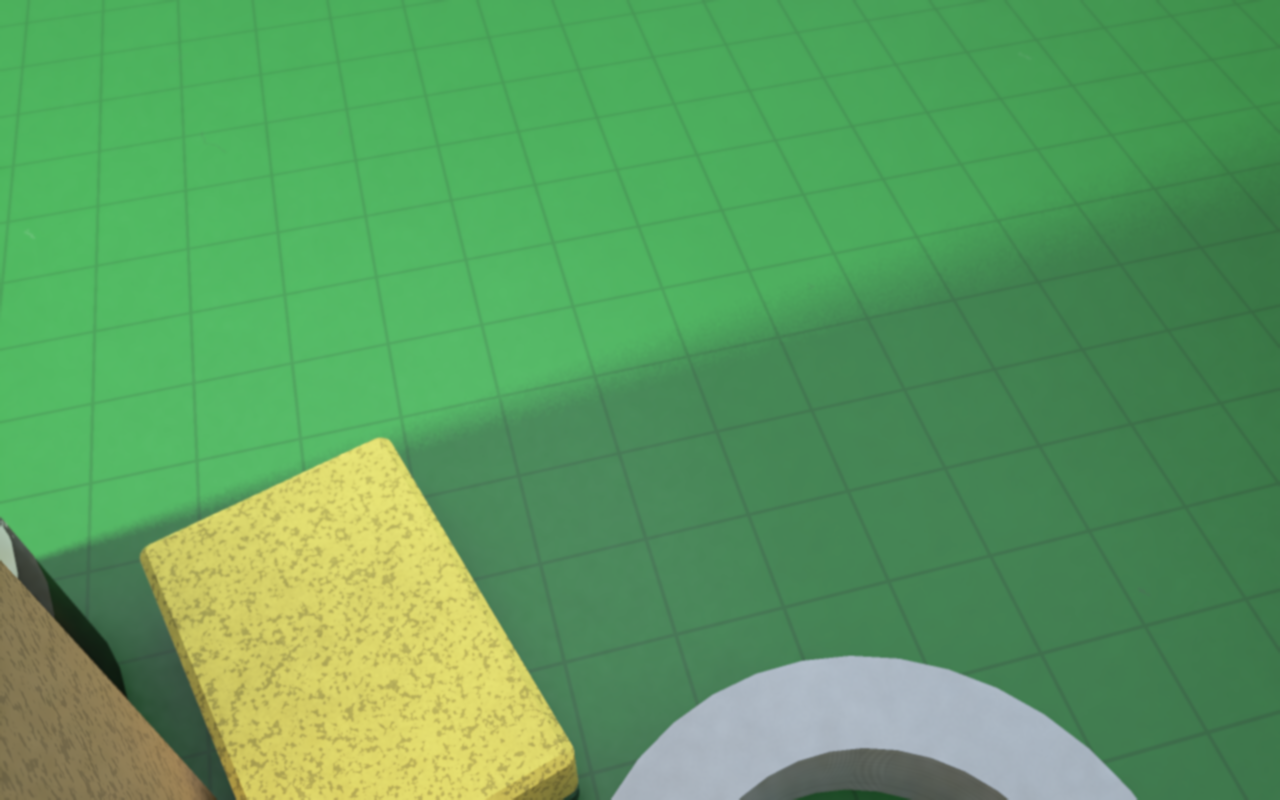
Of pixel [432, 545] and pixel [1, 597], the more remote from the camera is pixel [432, 545].
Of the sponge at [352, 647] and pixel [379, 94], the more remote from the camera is pixel [379, 94].
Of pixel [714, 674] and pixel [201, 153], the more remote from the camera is pixel [201, 153].
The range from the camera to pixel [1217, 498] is 287 mm.
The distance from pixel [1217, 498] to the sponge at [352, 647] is 211 mm.
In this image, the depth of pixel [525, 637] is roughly 265 mm.
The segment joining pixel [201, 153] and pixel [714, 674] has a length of 237 mm.
